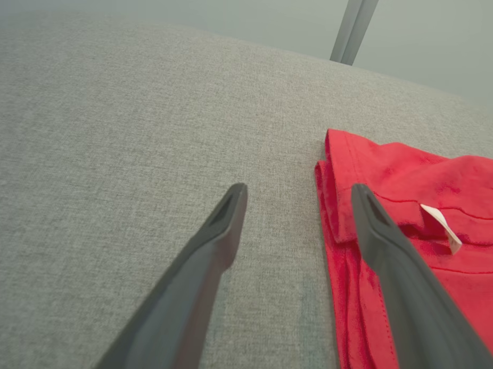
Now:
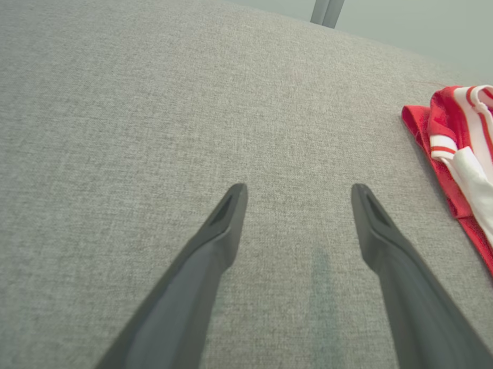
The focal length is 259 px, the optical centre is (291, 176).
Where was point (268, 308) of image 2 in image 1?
[313, 349]
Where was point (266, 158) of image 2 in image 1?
[305, 204]
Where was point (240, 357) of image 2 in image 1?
out of view
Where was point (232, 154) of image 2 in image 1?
[276, 201]
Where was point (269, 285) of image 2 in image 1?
[313, 328]
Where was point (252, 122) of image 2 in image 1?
[291, 169]
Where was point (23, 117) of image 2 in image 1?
[97, 165]
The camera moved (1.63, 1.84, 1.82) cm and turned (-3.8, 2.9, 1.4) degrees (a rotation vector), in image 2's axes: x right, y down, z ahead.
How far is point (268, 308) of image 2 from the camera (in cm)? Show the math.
In image 1: (313, 349)
Lens distortion: small
Corrected for the turn = (313, 349) rotated by (3.8, -2.9, -1.4) degrees = (303, 324)
Disparity in x = 303 - 268 = 35 px
Pixels from centre = 303 - 291 = 12 px
Depth = (focal length * move right - pixels from centre * move ahead) / disparity = (259 * 1.63 - 12 * 1.82) / 35 = (422.17 - 21.84) / 35 = 400.33 / 35 = 11.4 cm
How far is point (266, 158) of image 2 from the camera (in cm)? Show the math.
In image 1: (305, 204)
Lens distortion: small
Corrected for the turn = (305, 204) rotated by (3.8, -2.9, -1.4) degrees = (292, 187)
Disparity in y = 187 - 158 = 29 px
Pixels from centre = 187 - 176 = 11 px
Depth = (focal length * move down - pixels from centre * move ahead) / disparity = (259 * 1.84 - 11 * 1.82) / 29 = (476.56 - 20.02) / 29 = 456.54 / 29 = 15.7 cm
